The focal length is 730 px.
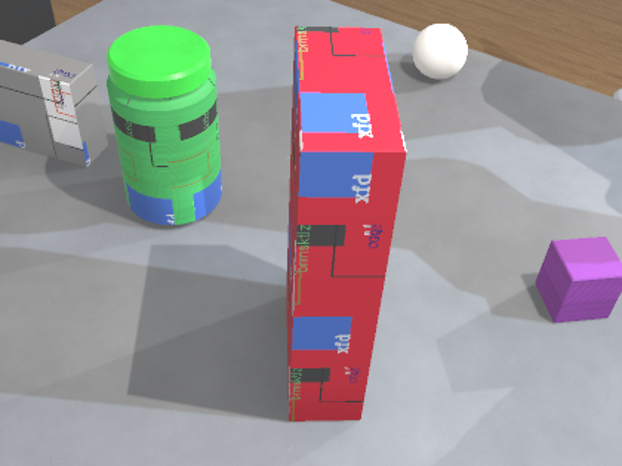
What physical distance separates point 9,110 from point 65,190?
68 millimetres

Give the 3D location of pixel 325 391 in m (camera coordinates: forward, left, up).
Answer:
(0.366, -0.007, -0.078)

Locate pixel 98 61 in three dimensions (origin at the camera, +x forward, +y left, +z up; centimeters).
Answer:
(61.0, 17.7, 14.3)

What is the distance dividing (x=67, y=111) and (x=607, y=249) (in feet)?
1.15

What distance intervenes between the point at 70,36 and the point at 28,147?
157mm

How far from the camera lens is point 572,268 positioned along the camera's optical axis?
415 millimetres

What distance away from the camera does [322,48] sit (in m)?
0.30

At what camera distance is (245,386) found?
39.9 centimetres

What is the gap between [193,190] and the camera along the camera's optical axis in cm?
45.8

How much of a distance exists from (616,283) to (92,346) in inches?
11.70

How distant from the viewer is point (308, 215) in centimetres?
27.8

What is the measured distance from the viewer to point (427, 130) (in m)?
0.56

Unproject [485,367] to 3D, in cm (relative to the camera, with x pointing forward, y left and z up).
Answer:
(41.4, -9.8, -7.5)

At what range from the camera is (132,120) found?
41.6 centimetres

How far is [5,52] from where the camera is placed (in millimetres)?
488

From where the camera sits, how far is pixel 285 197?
504mm
